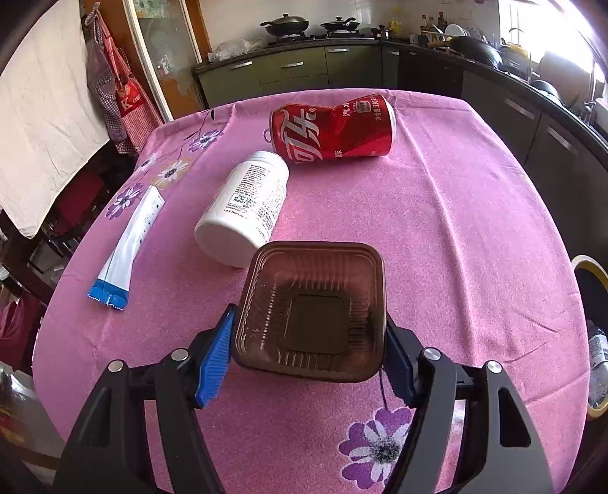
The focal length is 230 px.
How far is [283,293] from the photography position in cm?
12.3

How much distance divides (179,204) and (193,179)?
0.140ft

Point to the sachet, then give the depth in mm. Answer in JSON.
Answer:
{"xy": [129, 247], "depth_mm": 160}

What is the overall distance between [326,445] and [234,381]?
0.06 meters

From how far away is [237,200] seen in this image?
0.13m

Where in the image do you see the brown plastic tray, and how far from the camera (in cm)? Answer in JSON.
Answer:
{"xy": [314, 310], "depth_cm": 11.8}

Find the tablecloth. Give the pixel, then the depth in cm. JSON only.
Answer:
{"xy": [475, 228], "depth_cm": 14.3}

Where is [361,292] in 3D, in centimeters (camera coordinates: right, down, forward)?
(3.0, 2.1, 11.6)

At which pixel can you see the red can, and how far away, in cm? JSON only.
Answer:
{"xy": [333, 129], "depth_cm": 17.4}

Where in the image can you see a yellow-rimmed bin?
(593, 266)

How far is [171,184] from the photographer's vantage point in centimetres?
24.6

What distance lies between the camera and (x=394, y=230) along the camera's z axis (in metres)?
0.15

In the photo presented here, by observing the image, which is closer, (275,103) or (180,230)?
(180,230)

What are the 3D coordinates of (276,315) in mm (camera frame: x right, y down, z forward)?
(-13, 33, 117)

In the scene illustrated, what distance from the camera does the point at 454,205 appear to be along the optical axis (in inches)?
6.29

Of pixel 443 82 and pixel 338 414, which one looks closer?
pixel 338 414

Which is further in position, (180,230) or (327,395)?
(180,230)

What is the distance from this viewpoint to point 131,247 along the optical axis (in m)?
0.16

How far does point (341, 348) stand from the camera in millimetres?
103

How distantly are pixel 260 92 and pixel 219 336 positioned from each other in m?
1.66

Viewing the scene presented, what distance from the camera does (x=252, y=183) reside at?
0.446 feet

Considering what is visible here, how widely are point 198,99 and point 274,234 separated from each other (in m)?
1.59
